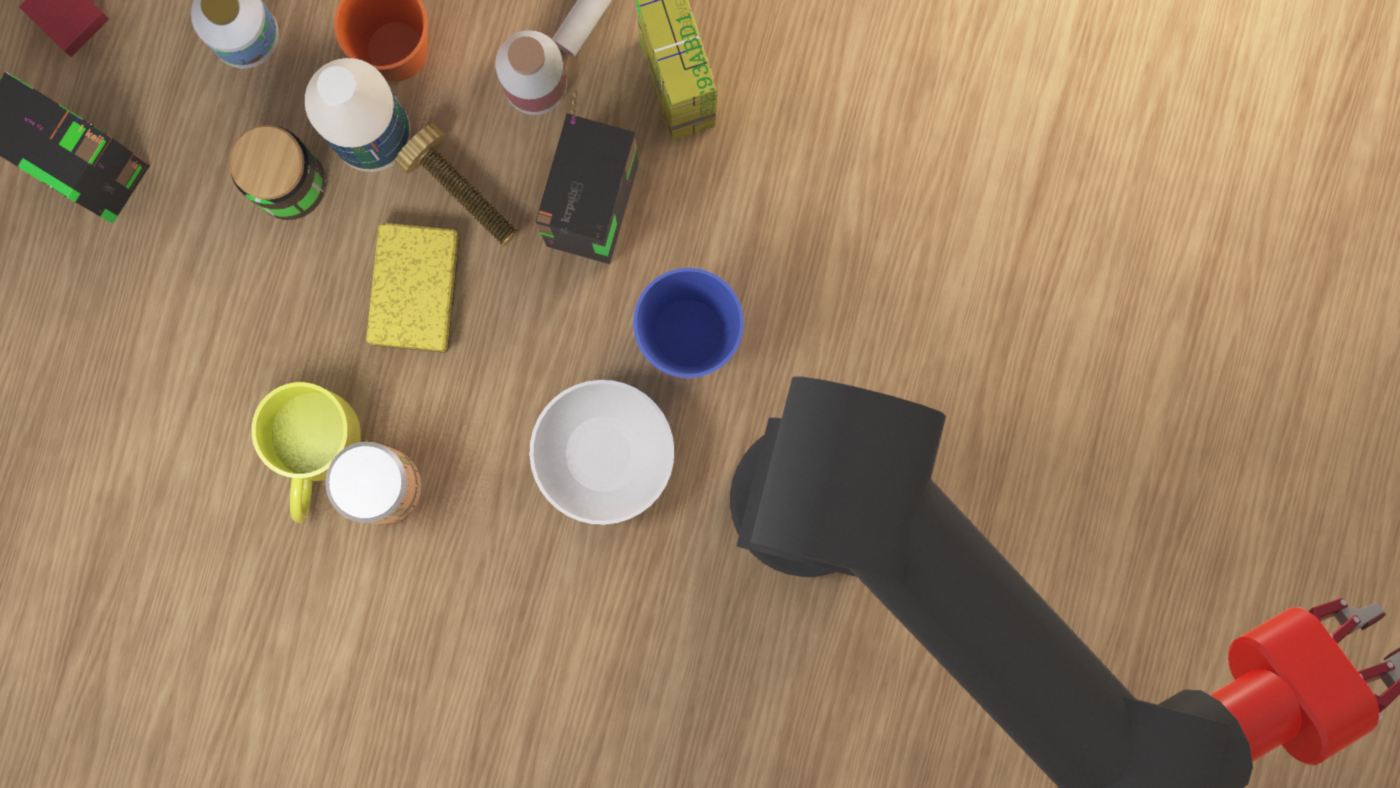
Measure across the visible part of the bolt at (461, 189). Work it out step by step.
True span ≈ 11.9 cm
Edge pixels: (411, 139), (511, 239)
Span in pixels = √((511 - 411)² + (239 - 139)²) = 141 px
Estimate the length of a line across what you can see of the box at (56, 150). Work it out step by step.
True span ≈ 5.9 cm
Edge pixels: (39, 179), (78, 116)
Span in pixels = √((78 - 39)² + (179 - 116)²) = 74 px
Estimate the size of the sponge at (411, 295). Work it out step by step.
True span ≈ 10.4 cm
Edge pixels: (406, 348), (419, 226)
Span in pixels = √((419 - 406)² + (348 - 226)²) = 123 px
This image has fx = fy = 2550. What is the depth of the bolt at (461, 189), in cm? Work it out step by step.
Distance = focal length · true span / span in pixels = 2550 · 11.9 / 141 = 215.2 cm
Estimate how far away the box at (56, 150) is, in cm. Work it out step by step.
Distance = focal length · true span / span in pixels = 2550 · 5.9 / 74 = 203.3 cm
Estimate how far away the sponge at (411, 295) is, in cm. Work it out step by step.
Distance = focal length · true span / span in pixels = 2550 · 10.4 / 123 = 215.6 cm
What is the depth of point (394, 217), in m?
2.210
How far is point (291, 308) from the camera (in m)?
2.204
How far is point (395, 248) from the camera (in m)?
2.177
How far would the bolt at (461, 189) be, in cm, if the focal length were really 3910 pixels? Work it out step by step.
Distance = focal length · true span / span in pixels = 3910 · 11.9 / 141 = 330.0 cm
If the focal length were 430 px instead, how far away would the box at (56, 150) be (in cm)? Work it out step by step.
Distance = focal length · true span / span in pixels = 430 · 5.9 / 74 = 34.3 cm
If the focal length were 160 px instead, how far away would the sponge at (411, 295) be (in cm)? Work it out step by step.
Distance = focal length · true span / span in pixels = 160 · 10.4 / 123 = 13.5 cm
